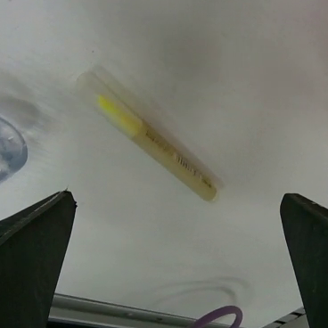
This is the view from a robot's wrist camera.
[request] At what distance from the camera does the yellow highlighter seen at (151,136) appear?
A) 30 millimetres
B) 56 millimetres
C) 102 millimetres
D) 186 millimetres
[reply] D
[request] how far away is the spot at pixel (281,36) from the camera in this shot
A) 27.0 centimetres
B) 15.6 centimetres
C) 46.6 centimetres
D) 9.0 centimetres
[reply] B
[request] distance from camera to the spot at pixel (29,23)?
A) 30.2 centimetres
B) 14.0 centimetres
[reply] B
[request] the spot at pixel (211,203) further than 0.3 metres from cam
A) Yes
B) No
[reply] B
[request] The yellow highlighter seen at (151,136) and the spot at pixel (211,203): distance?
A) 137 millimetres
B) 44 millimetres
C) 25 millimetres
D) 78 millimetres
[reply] D
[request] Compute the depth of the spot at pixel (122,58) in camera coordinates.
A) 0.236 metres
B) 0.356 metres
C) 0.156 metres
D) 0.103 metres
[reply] C
